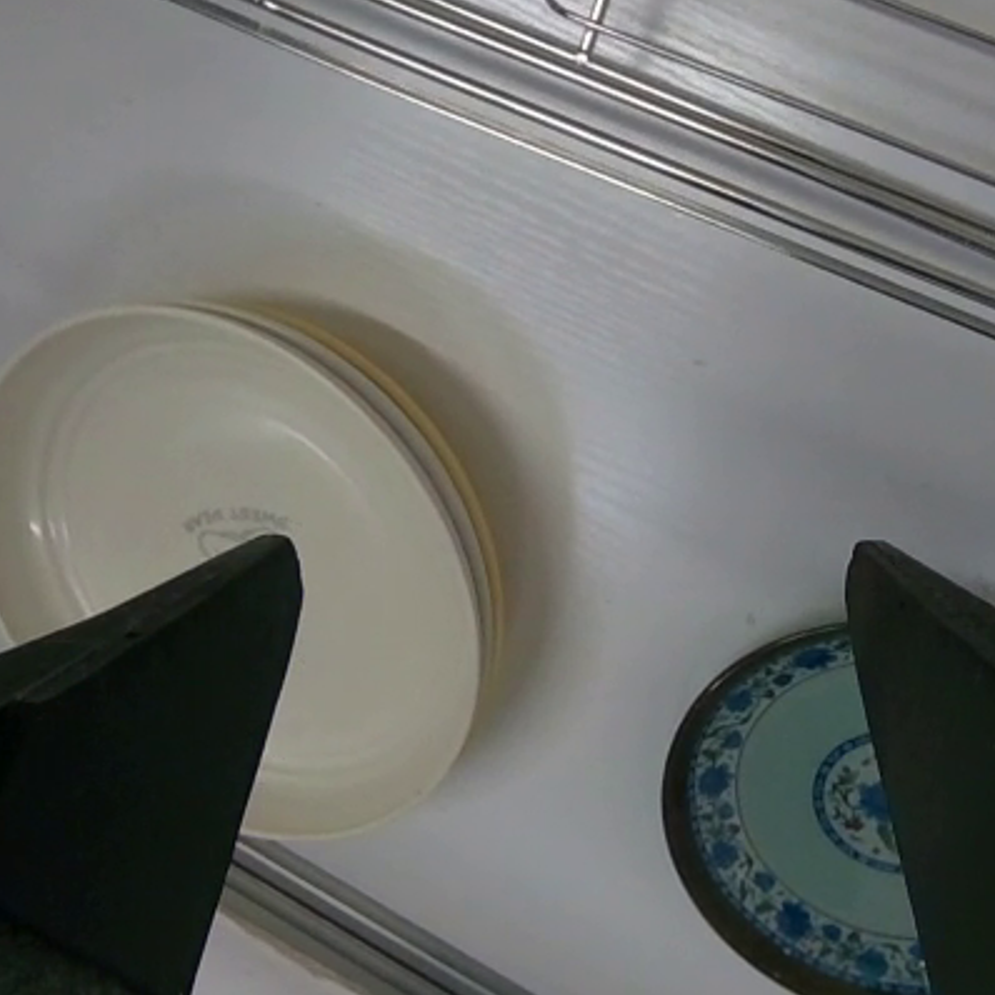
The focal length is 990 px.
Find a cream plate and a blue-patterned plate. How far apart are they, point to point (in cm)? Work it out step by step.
Cream plate: at (153, 438), depth ~ 33.7 cm
Blue-patterned plate: at (776, 821), depth ~ 33.4 cm
Gap in the image plane ~ 25.1 cm
Depth gap = 33.7 - 33.4 = 0.3 cm
Total distance = sqrt(gap in the image plane**2 + depth gap**2) = sqrt(25.1**2 + 0.3**2) = 25.1 cm
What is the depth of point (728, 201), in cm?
28.7
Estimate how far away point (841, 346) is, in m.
0.289
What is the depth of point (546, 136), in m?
0.296
